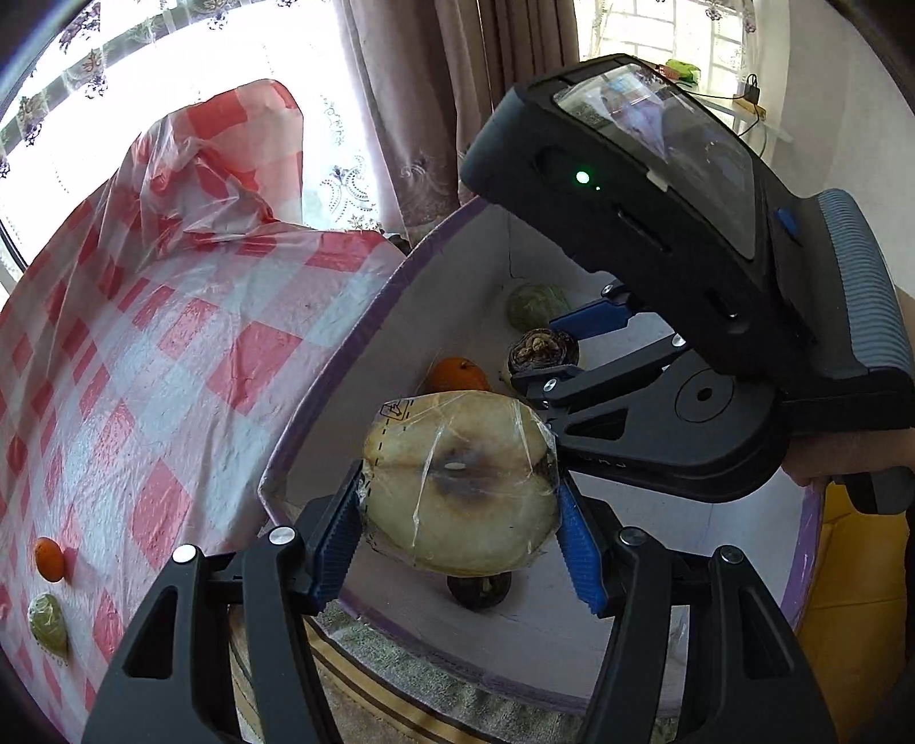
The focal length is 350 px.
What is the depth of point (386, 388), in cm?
22.1
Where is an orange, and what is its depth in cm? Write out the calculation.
Location: (456, 373)
Edges: (428, 375), (484, 373)
Span in pixels = √((484 - 428)² + (375 - 373)²) = 56 px
Real span ≈ 4.1 cm
Distance = focal length · real span / span in pixels = 350 · 4.1 / 56 = 25.6 cm
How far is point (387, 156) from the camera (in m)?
0.88
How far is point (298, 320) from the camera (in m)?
0.20
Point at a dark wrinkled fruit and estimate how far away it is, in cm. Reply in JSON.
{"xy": [481, 592], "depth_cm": 17.9}
